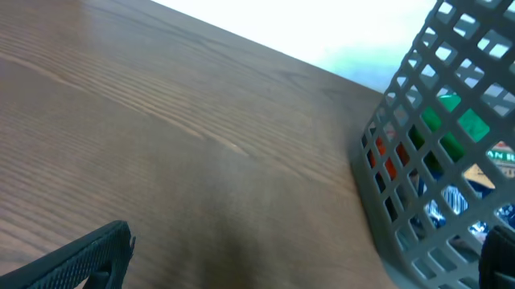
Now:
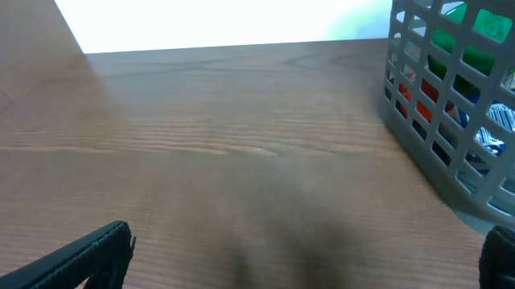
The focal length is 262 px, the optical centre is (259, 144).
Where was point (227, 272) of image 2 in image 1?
[169, 253]
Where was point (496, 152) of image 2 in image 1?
[435, 224]
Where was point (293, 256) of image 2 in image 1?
[237, 257]
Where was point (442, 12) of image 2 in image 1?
[438, 94]
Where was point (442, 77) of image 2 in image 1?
[418, 148]
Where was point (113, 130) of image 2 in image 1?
[89, 67]
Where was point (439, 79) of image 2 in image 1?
[415, 148]
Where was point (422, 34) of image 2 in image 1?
[414, 104]
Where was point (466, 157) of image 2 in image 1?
[410, 220]
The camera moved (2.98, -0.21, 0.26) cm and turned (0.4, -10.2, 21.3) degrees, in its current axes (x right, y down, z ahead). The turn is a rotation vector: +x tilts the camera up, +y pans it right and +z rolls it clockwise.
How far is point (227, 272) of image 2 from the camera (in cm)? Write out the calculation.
In image 1: (169, 253)
Lens distortion: small
Without the rotation = (169, 253) rotated by (-0.4, 10.2, -21.3) degrees = (261, 268)
Parallax in x = 261 − 227 = 34 px
Pixels from centre = 261 − 259 = 2 px
Depth = (focal length × move right − pixels from centre × move ahead) ÷ parallax = (262 × 2.98 − 2 × 0.26) ÷ 34 = (780.76 − 0.52) ÷ 34 = 780.24 ÷ 34 = 22.9 cm
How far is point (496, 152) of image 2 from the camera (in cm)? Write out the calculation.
In image 1: (435, 224)
Lens distortion: small
Without the rotation = (435, 224) rotated by (-0.4, 10.2, -21.3) degrees = (534, 149)
Parallax in x = 534 − 496 = 38 px
Pixels from centre = 534 − 259 = 275 px
Depth = (focal length × move right − pixels from centre × move ahead) ÷ parallax = (262 × 2.98 − 275 × 0.26) ÷ 38 = (780.76 − 71.5) ÷ 38 = 709.26 ÷ 38 = 18.7 cm
